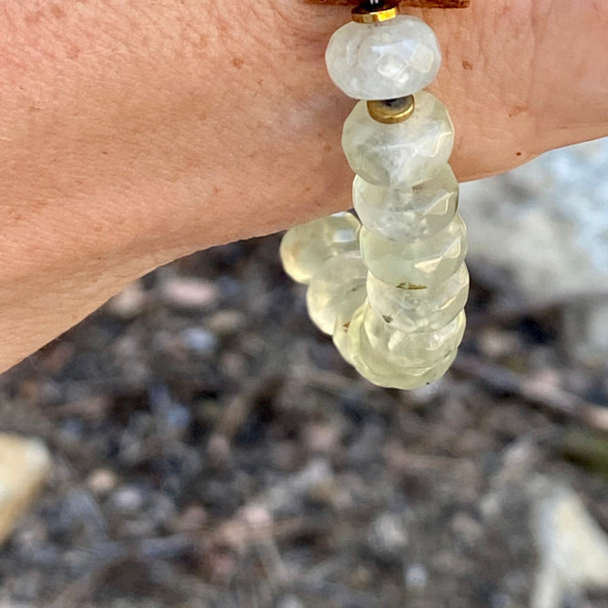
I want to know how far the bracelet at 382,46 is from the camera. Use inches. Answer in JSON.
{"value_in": 8.1}
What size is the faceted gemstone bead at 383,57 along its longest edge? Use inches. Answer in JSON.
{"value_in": 0.6}
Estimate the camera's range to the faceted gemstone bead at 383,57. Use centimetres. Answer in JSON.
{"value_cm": 20.6}
